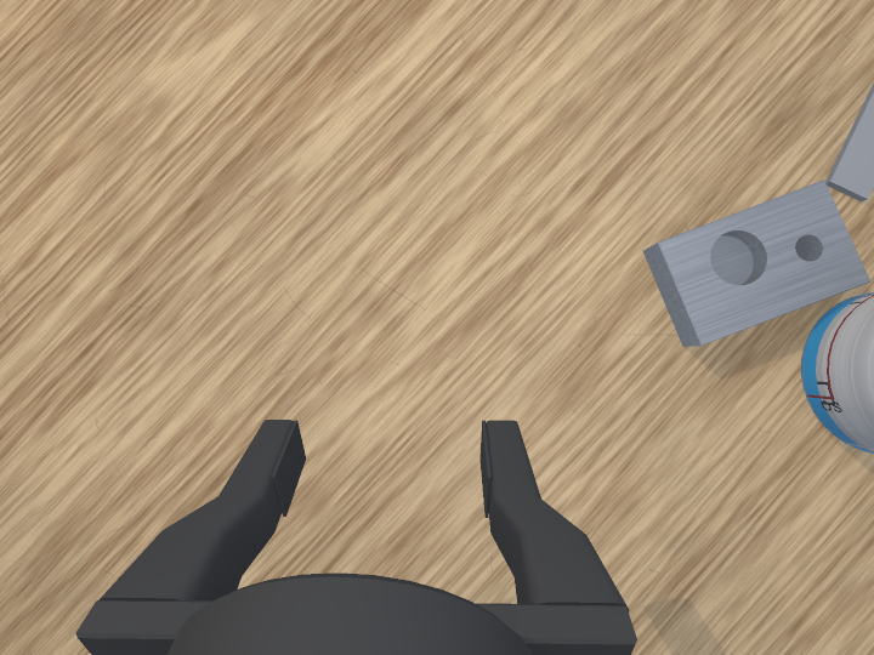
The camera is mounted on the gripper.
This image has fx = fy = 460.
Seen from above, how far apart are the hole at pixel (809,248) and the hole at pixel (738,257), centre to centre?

3 centimeters

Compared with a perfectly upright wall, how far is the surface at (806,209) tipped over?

90°

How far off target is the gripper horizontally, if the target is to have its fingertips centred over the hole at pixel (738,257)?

14 centimeters

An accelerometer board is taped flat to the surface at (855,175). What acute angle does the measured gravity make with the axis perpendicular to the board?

0°

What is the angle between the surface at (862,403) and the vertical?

0°

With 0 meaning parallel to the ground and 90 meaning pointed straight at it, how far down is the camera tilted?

86°

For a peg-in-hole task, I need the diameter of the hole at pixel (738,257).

2 centimeters

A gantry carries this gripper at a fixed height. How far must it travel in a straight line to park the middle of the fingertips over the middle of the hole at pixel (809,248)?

17 centimeters

